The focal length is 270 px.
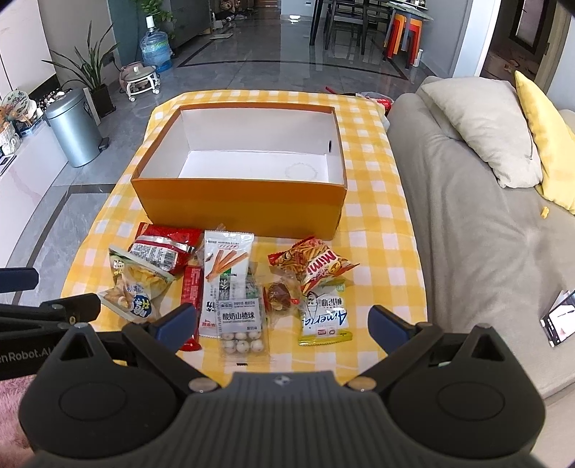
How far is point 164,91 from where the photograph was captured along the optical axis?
5.484ft

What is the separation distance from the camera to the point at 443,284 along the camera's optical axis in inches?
20.24

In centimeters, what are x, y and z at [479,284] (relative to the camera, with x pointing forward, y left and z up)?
(42.2, -37.4, -9.5)

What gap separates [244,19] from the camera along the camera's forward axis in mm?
3516

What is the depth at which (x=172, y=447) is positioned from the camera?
3.4cm

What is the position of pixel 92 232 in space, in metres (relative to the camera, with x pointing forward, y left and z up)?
(0.407, 0.359, 0.006)

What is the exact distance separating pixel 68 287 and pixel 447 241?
0.76 metres

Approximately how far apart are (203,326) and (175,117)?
37.3 centimetres

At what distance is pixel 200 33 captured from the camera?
100.56 inches

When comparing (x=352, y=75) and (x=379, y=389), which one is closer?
(x=379, y=389)

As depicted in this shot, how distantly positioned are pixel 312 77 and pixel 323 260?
191.6cm

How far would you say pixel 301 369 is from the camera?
30.3cm

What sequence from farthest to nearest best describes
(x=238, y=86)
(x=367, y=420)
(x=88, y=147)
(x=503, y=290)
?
1. (x=238, y=86)
2. (x=88, y=147)
3. (x=503, y=290)
4. (x=367, y=420)

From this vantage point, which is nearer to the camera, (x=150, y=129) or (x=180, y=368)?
(x=180, y=368)

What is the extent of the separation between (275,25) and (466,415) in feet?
14.29

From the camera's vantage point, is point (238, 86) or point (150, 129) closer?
point (150, 129)

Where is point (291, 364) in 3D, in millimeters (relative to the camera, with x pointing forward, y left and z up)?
(307, -5, -160)

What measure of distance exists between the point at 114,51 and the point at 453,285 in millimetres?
2725

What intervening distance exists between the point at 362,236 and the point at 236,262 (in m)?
0.20

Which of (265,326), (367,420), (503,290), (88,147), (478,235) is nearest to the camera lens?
(367,420)

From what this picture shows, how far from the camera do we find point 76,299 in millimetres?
123

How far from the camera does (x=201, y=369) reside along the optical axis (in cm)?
29.7

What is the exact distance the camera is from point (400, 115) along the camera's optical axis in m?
0.83
